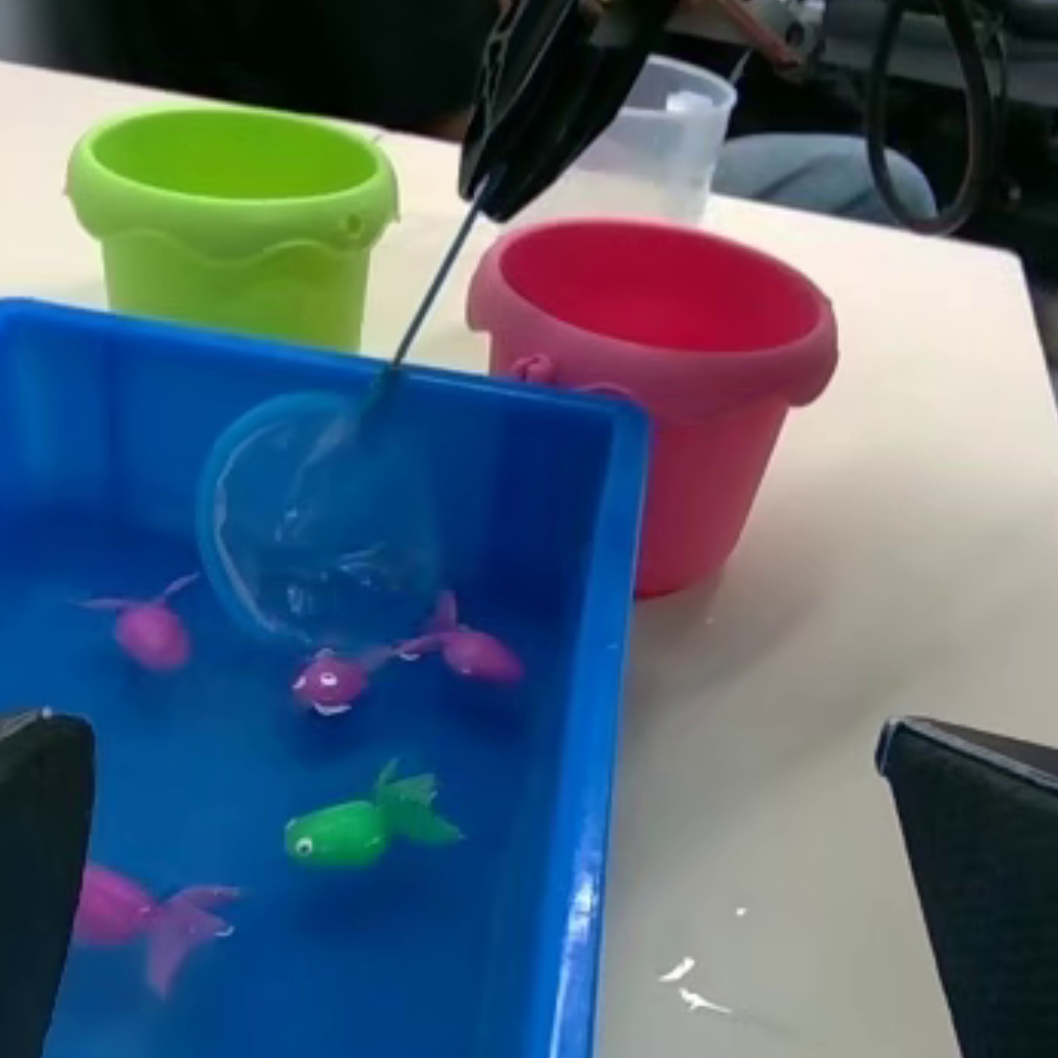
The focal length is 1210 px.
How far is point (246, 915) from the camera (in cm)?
25.9
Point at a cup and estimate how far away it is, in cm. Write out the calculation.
Pixel: (230, 215)
Edge pixels: (67, 190), (375, 242)
Apparent span = sqrt((375 - 67)**2 + (242 - 190)**2) = 312 px
True span ~ 10.6 cm
Depth = focal length * true span / apparent span = 1210 * 10.6 / 312 = 41.1 cm
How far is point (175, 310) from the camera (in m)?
0.414
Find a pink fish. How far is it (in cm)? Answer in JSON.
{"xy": [114, 909], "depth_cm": 25.2}
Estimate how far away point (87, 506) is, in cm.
35.3
